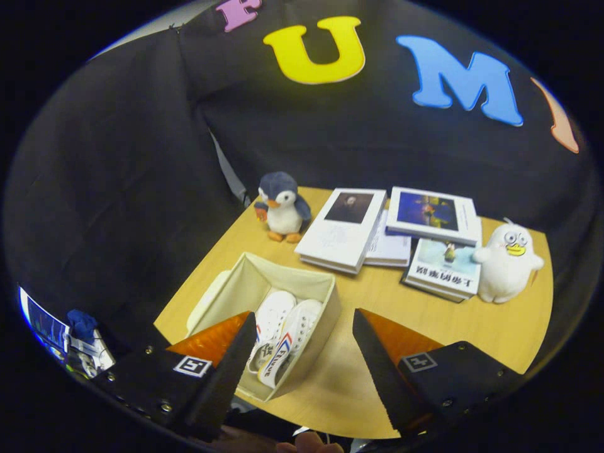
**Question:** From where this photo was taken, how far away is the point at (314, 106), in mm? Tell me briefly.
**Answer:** Somewhere near 609 mm.

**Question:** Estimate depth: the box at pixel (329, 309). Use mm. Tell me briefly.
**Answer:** Looks like 313 mm.

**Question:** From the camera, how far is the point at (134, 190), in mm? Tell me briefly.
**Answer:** Estimated at 651 mm.

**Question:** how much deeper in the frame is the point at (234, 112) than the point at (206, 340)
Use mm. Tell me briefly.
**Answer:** 683 mm.

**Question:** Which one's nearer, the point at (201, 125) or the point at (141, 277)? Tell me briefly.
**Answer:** Closer: the point at (141, 277)

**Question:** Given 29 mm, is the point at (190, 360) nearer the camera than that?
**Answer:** no

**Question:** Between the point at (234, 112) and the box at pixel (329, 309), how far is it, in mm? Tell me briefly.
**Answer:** ~953 mm

